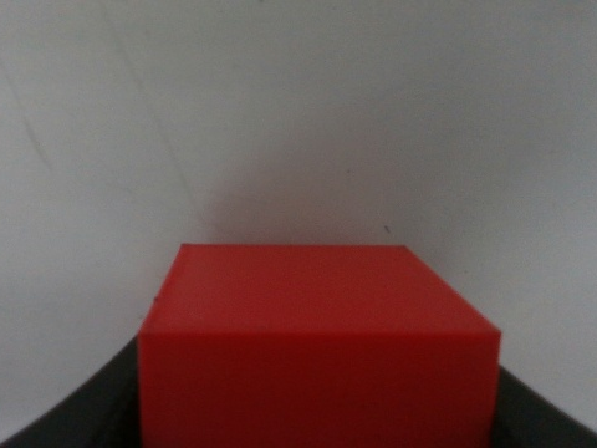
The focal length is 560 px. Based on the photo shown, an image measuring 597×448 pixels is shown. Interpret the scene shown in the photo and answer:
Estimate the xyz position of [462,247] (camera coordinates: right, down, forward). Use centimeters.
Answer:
(4.1, 0.6, 14.5)

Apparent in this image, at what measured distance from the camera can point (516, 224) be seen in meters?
0.15

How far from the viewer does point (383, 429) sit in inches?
3.42

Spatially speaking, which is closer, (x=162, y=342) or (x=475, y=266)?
(x=162, y=342)

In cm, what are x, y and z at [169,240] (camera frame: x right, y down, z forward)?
(-3.1, 0.4, 13.4)

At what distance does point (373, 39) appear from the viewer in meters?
0.13

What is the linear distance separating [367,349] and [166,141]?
0.07 metres

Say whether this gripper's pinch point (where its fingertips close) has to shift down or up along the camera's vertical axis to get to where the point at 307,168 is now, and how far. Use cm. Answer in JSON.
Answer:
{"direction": "up", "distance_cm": 4.5}

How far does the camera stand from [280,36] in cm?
12.7

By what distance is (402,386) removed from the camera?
8.6cm

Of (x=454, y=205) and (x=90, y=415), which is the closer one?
(x=90, y=415)

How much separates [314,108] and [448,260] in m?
0.05

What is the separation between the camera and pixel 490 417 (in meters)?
0.09

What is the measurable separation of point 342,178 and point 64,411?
0.266 feet

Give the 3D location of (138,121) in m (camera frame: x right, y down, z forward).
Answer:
(-0.036, -0.023, 0.126)

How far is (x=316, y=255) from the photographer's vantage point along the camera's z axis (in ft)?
0.42

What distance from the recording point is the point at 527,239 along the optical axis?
14.7cm

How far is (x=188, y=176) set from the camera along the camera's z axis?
13.1cm

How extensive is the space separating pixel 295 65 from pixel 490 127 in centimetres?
5.0

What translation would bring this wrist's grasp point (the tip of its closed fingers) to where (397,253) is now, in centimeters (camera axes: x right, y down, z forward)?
(2.4, -2.4, 1.7)

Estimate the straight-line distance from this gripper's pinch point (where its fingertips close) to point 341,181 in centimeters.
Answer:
4.6

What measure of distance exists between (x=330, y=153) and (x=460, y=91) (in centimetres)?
3.4

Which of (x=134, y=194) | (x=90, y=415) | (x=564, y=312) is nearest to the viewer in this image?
(x=90, y=415)

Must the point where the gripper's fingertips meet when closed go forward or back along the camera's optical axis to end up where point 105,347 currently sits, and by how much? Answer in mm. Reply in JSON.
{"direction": "forward", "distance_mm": 19}

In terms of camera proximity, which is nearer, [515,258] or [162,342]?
[162,342]

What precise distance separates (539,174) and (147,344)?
107 mm

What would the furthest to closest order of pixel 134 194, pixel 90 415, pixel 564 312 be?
1. pixel 564 312
2. pixel 134 194
3. pixel 90 415
